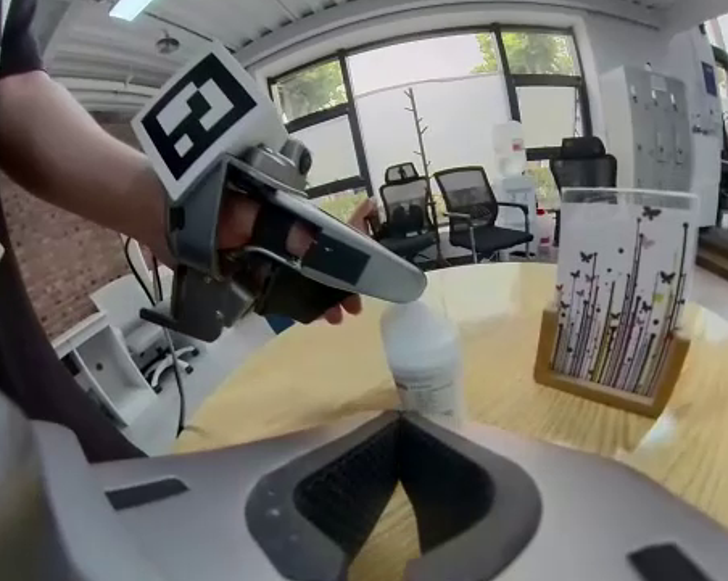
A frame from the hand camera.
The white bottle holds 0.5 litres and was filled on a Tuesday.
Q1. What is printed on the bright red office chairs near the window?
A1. The office chairs near the window are black, not bright red.

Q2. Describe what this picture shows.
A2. A person's arm holds a gray gripper device with a black-and-white square marker over a white bottle on a round wooden table in an office-like room.

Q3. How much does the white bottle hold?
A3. 0.5 litres

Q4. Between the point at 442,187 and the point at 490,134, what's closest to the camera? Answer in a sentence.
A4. Looking at the point at 442,187 and the point at 490,134, what sits nearer the lens is the point at 442,187.

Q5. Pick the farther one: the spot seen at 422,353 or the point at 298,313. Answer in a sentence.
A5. Measured from the camera, the farther of the spot seen at 422,353 and the point at 298,313 is the point at 298,313.

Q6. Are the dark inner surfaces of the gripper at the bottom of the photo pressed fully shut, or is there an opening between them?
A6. There is an opening between them, though they come together at the far end.

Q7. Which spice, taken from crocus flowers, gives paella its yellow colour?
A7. Saffron

